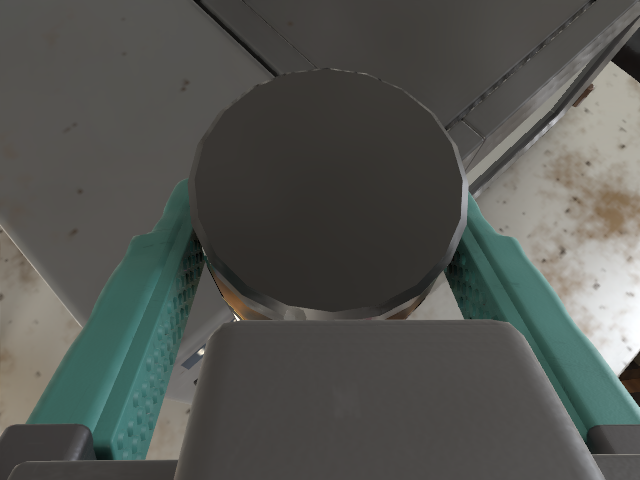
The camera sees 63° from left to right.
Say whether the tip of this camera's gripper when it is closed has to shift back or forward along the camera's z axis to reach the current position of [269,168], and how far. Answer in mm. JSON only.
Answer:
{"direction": "back", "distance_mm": 48}

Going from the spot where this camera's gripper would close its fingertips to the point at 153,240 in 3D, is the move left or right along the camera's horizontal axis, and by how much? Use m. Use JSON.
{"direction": "left", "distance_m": 0.041}

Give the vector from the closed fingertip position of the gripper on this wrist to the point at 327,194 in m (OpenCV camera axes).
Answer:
(0.001, 0.002, -0.050)

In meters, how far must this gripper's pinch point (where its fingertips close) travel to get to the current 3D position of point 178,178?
0.150

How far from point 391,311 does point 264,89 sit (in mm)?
62

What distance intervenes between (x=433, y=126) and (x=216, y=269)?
2.43 inches

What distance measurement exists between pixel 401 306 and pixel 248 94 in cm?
6.3

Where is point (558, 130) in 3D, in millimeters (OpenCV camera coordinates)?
(297, -136, 644)

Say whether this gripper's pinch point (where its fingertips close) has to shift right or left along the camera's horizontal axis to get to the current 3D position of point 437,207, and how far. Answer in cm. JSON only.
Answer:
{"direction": "right", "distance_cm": 2.6}

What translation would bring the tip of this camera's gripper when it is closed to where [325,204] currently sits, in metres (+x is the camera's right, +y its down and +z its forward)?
(0.001, 0.004, -0.051)

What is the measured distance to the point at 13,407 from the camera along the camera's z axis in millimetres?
509

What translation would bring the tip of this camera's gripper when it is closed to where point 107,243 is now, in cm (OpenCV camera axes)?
(-11.5, 1.4, 11.0)

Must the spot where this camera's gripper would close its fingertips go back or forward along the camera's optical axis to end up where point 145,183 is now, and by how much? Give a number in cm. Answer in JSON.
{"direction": "forward", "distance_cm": 12.3}

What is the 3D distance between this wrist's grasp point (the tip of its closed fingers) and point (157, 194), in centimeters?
15.2

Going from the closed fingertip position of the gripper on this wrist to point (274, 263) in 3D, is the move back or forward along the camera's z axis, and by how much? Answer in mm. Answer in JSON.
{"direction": "back", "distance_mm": 56}

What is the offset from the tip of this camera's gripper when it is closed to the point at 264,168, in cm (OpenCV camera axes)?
(-1.3, -0.4, -4.8)

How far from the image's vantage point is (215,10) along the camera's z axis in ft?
1.099

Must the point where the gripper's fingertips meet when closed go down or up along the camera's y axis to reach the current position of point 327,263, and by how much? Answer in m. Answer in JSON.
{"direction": "down", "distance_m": 0.017}

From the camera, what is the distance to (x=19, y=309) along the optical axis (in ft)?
1.777

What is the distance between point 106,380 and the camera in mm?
86
